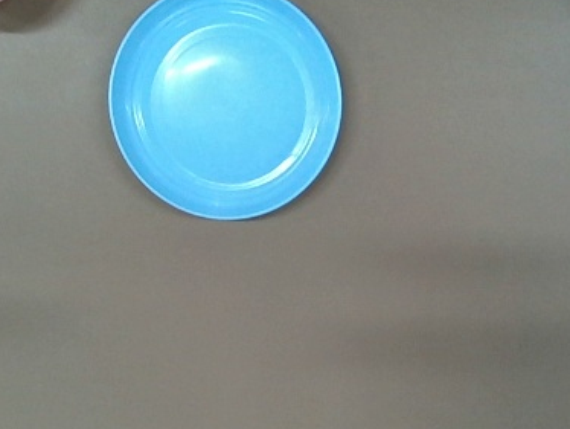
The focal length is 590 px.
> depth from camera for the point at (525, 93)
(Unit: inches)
about 21.0 in
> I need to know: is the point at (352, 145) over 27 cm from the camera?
yes
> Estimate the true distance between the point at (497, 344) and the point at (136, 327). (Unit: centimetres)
about 35.6 cm
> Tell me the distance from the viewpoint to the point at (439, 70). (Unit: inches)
about 20.9 in
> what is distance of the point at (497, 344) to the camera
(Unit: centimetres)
about 57.4 cm
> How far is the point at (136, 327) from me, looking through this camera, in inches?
about 22.5 in
